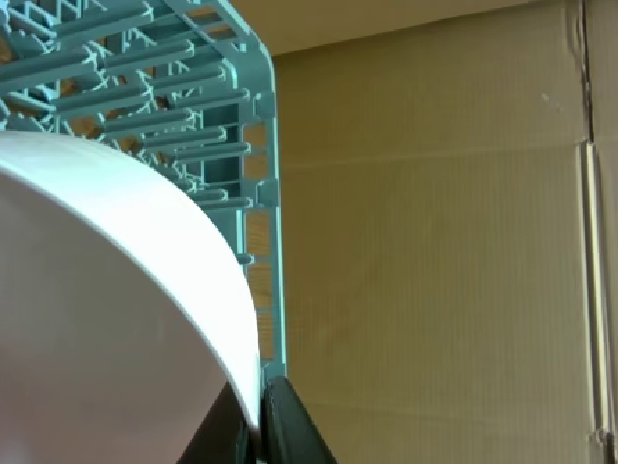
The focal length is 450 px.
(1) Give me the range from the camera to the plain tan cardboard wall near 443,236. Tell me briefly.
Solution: The plain tan cardboard wall near 443,236 sits about 66.7 centimetres away.
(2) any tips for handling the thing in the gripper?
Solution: keep a firm but gentle grip near the rim so it doesn't slip or knock into anything.
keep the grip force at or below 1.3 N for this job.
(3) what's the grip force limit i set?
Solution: the grip force limit is 1.3 N.
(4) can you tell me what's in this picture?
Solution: dark gripper fingertips are at the edge of a pale, curved piece of dishware, with a teal rack behind it and tan cardboard on the right.
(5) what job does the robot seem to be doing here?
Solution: probably loading or unloading a dish rack
